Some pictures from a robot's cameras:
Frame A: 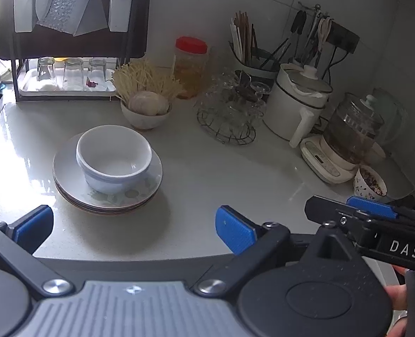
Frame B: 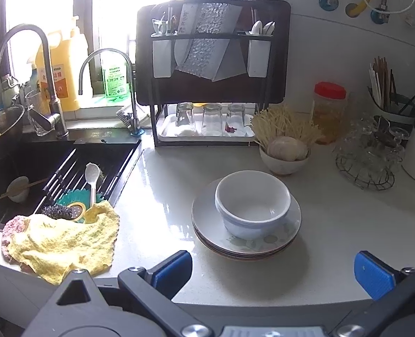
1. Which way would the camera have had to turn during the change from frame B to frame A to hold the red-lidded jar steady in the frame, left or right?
left
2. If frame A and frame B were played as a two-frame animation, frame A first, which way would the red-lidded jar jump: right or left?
right
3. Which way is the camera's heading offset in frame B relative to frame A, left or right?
left
